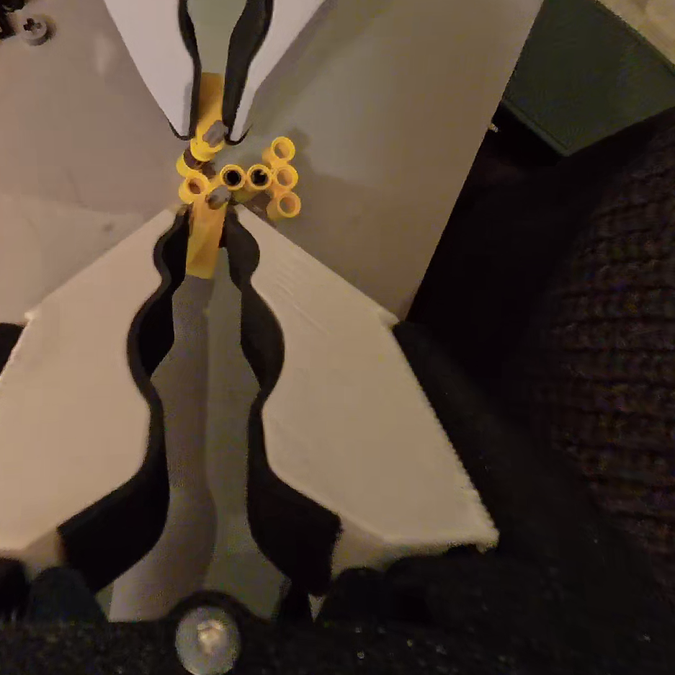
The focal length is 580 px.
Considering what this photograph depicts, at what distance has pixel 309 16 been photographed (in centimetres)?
11.9

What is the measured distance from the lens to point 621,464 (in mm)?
154

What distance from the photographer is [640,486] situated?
14.9 cm

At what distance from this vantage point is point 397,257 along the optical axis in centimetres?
19.8

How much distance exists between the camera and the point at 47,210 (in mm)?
143

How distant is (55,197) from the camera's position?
14.4cm

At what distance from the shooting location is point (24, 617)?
0.06 meters

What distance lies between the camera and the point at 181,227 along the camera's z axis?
11.8 cm

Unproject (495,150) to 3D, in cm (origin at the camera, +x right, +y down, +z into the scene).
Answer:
(7.9, -10.4, 32.8)

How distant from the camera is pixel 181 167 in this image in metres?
0.15

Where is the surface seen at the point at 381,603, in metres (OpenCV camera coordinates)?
(0.003, 0.026, 0.064)
